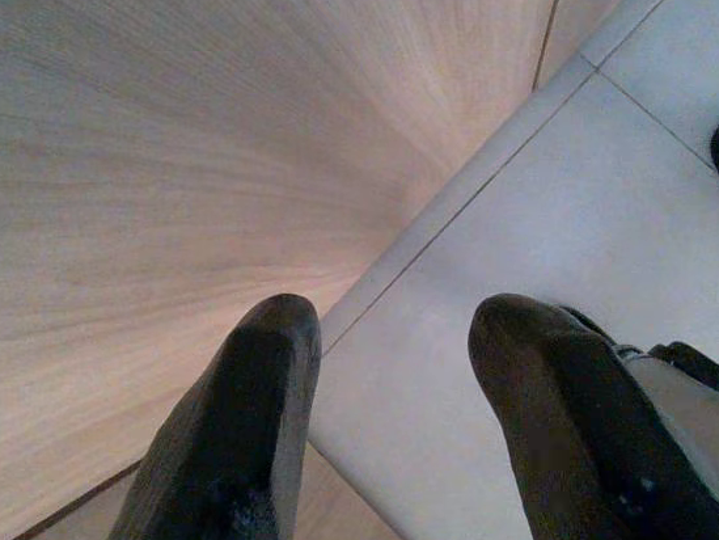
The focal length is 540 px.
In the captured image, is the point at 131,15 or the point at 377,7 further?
the point at 377,7

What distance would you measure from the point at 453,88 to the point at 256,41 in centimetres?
21.4

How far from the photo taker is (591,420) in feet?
0.200

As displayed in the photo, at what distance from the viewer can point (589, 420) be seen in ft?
0.200

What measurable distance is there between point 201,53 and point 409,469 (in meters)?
0.671

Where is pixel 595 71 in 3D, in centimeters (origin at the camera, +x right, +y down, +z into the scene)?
(27.3, -23.0, 61.7)

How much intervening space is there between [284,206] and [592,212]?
19.57 inches

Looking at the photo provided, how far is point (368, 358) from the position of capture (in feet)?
2.320

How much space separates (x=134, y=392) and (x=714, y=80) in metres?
0.659

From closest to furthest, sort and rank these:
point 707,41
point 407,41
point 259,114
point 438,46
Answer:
point 259,114
point 407,41
point 438,46
point 707,41

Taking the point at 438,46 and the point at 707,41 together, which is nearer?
the point at 438,46

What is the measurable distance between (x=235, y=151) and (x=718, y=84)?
2.070 feet

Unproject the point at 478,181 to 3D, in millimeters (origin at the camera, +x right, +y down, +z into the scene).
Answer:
(146, -108, 656)

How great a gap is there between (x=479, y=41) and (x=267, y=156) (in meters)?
0.159

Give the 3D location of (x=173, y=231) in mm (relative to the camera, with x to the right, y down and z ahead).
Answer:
(-61, -13, 174)

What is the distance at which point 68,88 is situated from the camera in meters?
0.100

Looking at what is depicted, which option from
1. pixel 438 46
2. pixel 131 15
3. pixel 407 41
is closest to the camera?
pixel 131 15

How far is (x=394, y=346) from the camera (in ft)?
2.287

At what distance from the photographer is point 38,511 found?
32.5 centimetres

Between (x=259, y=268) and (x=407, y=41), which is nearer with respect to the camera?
(x=407, y=41)

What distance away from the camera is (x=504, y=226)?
65.3 centimetres

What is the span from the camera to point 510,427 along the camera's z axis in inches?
3.42

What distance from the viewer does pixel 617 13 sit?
609 millimetres
